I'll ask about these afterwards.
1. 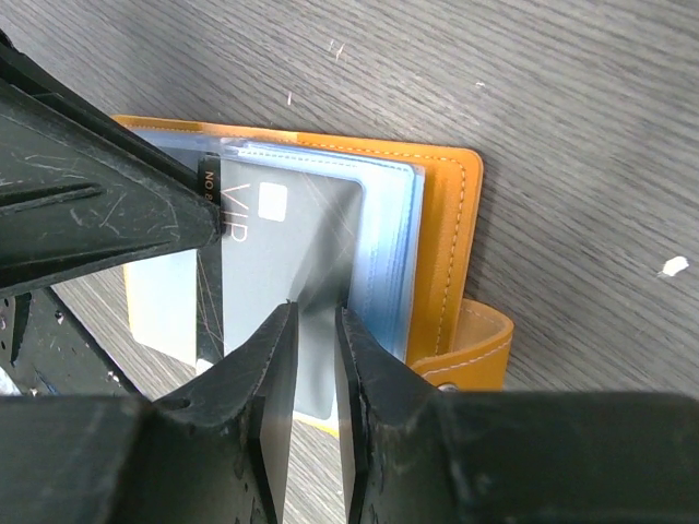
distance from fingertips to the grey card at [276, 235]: 2.8 cm
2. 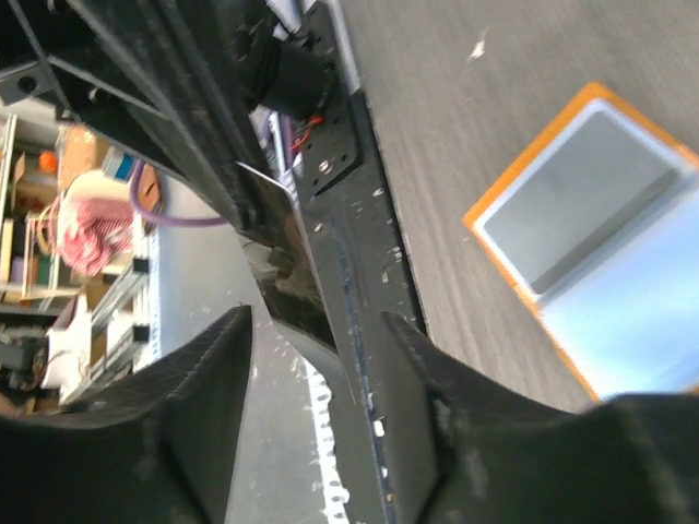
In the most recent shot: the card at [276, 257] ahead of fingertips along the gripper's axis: 0.7 cm
